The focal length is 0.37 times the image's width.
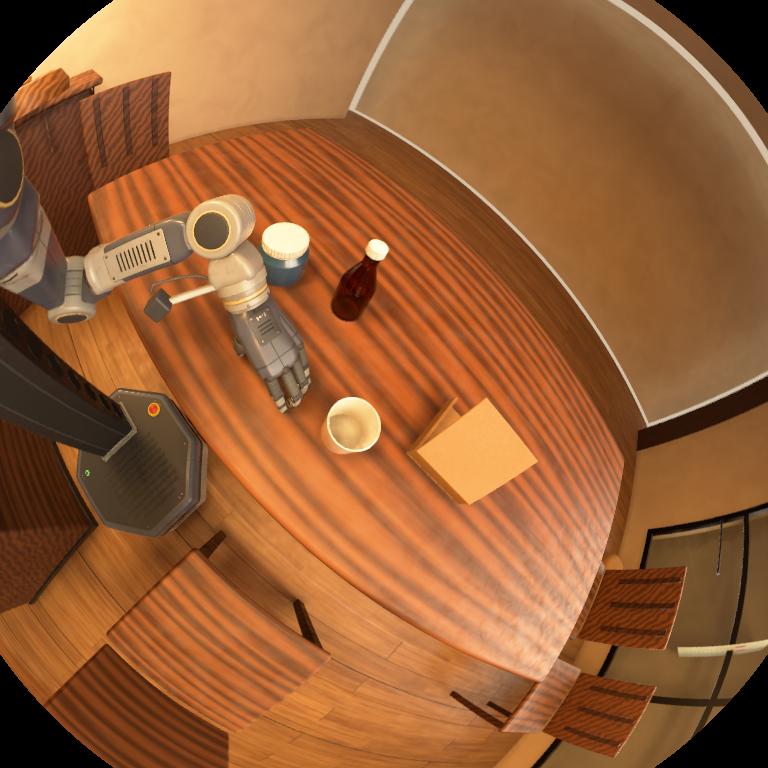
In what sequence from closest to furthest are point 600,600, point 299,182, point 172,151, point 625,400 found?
point 299,182, point 600,600, point 172,151, point 625,400

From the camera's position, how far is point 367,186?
740 mm

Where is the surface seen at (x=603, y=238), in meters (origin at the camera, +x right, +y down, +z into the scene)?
(2.627, -1.741, 2.349)

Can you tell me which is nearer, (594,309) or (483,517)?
(483,517)

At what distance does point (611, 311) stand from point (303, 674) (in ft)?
14.25

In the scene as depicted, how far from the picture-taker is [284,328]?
1.113 feet

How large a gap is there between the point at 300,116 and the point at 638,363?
549.4cm

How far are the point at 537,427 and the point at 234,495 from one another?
3.569 feet

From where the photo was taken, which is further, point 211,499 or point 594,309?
point 594,309

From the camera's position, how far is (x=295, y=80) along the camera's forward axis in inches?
65.43

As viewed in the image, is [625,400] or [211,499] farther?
[625,400]

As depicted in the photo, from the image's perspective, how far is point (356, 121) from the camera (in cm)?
273.9

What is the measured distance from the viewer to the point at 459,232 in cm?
231.2

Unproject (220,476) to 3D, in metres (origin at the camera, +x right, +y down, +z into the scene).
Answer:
(-0.655, 0.370, 0.962)

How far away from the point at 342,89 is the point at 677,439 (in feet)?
19.47

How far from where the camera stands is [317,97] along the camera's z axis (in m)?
2.07

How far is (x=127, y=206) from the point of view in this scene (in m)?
0.40

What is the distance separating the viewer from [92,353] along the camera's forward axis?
83.3 cm

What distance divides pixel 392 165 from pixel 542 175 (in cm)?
181.1

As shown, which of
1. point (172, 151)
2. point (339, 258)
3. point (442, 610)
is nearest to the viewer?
point (442, 610)

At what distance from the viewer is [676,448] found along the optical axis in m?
1.97

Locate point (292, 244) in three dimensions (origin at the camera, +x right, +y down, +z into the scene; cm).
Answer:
(-15.8, -24.0, 43.0)

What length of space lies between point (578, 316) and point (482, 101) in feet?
9.83
